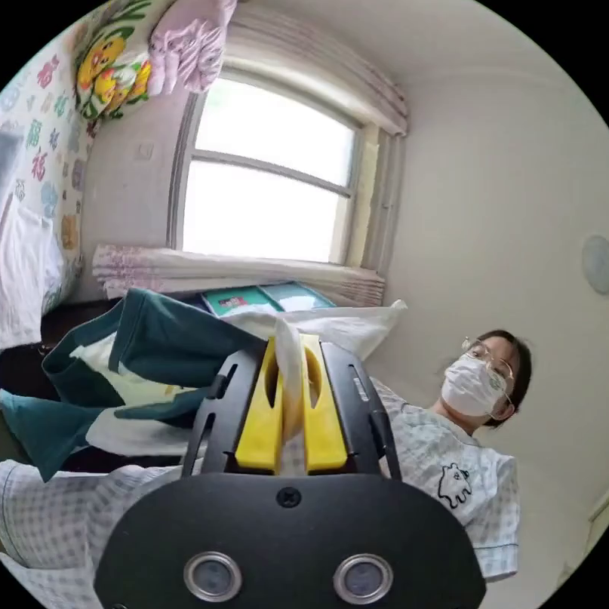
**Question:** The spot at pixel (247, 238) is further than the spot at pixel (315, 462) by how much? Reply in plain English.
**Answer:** The camera's distance to the spot at pixel (247, 238) is greater than its distance to the spot at pixel (315, 462) by 1.50 m.

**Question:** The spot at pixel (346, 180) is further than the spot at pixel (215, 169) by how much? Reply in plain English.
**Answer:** The camera's distance to the spot at pixel (346, 180) is greater than its distance to the spot at pixel (215, 169) by 0.67 m.

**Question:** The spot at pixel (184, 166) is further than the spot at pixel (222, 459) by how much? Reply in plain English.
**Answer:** The camera's distance to the spot at pixel (184, 166) is greater than its distance to the spot at pixel (222, 459) by 1.01 m.

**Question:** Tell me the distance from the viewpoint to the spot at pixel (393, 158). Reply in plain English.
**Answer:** The distance between the camera and the spot at pixel (393, 158) comes out to 1.81 m.

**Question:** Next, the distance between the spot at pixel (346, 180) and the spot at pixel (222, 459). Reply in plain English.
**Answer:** A straight line from the spot at pixel (346, 180) to the spot at pixel (222, 459) would be 2.35 m long.

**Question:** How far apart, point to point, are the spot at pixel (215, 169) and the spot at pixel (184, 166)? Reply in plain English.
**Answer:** The spot at pixel (215, 169) and the spot at pixel (184, 166) are 0.26 m apart.

